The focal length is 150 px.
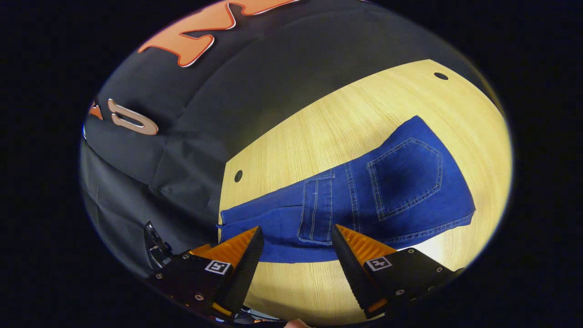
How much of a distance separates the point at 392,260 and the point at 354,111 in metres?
0.40

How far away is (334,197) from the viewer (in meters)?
0.25

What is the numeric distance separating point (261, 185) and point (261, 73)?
0.38m

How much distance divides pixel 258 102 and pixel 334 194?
375mm

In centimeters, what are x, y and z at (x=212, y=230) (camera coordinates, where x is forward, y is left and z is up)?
(85.3, 58.9, -52.0)

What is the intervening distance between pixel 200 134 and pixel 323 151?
18.39 inches

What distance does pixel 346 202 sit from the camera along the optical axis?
225 mm

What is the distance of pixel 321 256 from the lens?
204mm

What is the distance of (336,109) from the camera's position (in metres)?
0.40

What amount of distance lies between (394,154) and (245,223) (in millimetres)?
402

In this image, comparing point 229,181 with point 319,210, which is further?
point 229,181

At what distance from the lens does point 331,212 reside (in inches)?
9.26

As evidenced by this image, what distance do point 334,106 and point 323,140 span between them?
0.15 m

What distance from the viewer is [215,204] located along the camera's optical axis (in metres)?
0.84

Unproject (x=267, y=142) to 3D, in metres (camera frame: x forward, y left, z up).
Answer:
(0.551, 0.100, 0.112)

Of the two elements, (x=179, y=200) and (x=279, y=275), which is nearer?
(x=279, y=275)

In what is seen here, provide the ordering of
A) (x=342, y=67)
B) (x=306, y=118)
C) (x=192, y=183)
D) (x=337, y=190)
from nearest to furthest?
(x=337, y=190) < (x=342, y=67) < (x=306, y=118) < (x=192, y=183)

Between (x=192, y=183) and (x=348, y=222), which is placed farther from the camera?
(x=192, y=183)

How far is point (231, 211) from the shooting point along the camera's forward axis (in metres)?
0.47

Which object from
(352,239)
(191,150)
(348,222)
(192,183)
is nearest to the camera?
(352,239)

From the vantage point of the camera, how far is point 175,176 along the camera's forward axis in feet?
1.96

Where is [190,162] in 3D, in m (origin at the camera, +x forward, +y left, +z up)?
(0.588, 0.504, 0.028)

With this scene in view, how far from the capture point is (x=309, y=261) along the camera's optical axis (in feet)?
0.71
